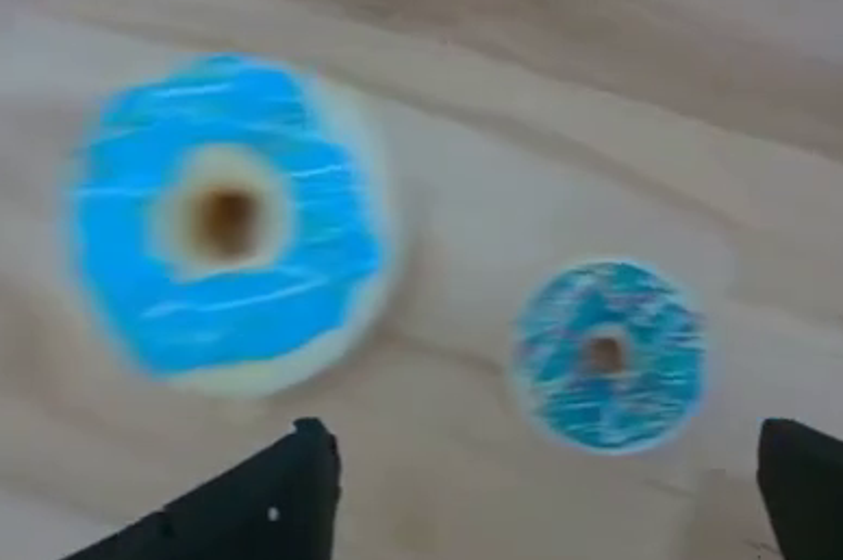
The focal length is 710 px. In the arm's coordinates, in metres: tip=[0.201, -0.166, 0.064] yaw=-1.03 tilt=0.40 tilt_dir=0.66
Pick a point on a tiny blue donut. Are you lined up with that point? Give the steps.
Tiny blue donut: at (607, 354)
Where the gripper would land: (539, 415)
Gap right in the picture ~ 0.017 m
Gap up in the picture ~ 0.014 m
Picture right, in the arm's axes = (cos(yaw), sin(yaw)) = (cos(-1.03), sin(-1.03)) = (0.515, -0.857)
Picture up, in the arm's axes = (-sin(yaw), cos(yaw)) = (0.857, 0.515)
Move = gap right * picture right + gap up * picture up = 0.017 * (0.515, -0.857) + 0.014 * (0.857, 0.515) = (0.021, -0.007) m
Target = tip + move = (0.201, -0.166) + (0.021, -0.007) = (0.222, -0.173) m
Distance to move = sqrt(0.021**2 + (-0.007)**2) = 0.022 m
Lined up (within 0.02 m)? 0.022 >= 0.02, so no
